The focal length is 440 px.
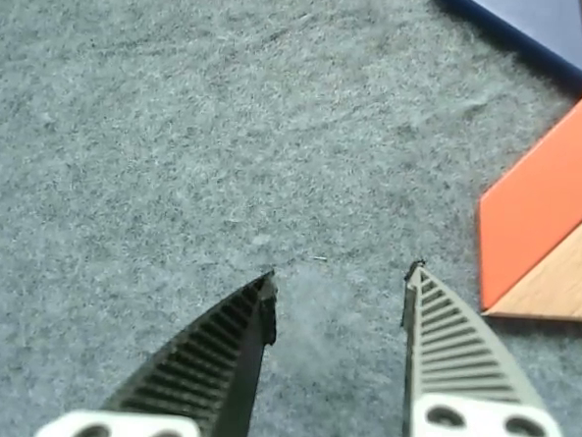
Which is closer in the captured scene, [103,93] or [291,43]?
[291,43]

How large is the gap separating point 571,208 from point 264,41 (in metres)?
0.13

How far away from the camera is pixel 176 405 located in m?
0.08

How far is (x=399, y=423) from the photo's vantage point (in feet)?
0.46

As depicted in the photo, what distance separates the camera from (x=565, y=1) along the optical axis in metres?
0.14

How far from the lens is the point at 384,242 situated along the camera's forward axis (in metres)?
0.15

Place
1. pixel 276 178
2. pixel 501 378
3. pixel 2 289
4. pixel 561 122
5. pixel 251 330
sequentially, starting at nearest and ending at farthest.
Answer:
pixel 501 378 → pixel 251 330 → pixel 561 122 → pixel 276 178 → pixel 2 289

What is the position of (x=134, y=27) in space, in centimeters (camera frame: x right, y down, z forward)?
(-7.0, -8.6, 20.3)

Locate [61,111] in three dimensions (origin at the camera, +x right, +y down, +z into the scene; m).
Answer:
(-0.104, -0.049, 0.205)

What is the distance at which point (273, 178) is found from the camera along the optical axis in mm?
168

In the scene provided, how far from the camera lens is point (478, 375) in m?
0.09

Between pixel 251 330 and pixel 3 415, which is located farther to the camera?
pixel 3 415

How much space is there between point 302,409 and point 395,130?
0.334 ft

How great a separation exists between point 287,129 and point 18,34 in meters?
0.15

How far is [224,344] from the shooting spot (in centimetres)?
10.0

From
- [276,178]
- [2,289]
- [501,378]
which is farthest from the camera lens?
[2,289]

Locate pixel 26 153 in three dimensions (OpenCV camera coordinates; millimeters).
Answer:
(-121, -30, 205)

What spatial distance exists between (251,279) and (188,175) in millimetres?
51

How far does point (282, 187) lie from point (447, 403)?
104 mm

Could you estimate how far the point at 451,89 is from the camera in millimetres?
156

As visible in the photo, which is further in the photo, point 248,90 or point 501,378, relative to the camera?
point 248,90

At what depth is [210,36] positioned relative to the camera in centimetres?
19.0

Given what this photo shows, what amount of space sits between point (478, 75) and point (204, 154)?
0.11 meters
